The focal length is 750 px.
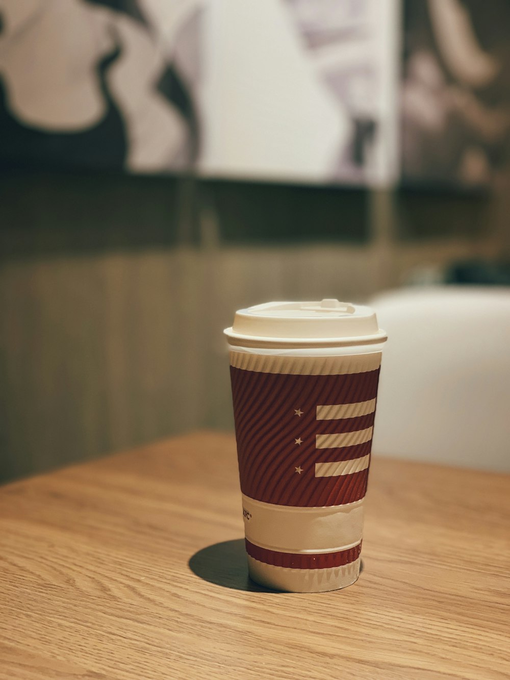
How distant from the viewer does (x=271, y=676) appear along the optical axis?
1.23 feet

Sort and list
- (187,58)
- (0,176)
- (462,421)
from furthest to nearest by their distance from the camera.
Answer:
(187,58) > (0,176) > (462,421)

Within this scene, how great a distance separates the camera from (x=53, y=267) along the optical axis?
172 cm

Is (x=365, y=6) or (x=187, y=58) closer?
(x=187, y=58)

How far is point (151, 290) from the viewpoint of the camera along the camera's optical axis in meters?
1.99

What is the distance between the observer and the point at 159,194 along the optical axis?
6.50 ft

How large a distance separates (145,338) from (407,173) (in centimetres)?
131

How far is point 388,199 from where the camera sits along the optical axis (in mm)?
2891

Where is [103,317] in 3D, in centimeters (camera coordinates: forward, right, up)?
(186, -38, 6)

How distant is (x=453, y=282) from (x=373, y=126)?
60 cm

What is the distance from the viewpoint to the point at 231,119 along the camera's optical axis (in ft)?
6.78

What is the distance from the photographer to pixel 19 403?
1.67m

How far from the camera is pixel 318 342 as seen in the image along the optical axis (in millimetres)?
454

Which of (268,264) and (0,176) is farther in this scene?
(268,264)

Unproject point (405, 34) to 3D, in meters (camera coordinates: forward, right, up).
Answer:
(2.74, 0.55, 1.12)

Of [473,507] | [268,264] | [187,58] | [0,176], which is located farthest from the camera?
[268,264]

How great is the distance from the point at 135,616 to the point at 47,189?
55.3 inches

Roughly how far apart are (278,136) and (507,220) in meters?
2.07

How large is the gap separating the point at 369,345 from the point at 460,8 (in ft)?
10.4

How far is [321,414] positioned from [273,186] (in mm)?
1945

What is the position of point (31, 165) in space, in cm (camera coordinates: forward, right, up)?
(160, -48, 37)

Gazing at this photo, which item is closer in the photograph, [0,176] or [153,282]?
[0,176]

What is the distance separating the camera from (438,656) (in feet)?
1.31
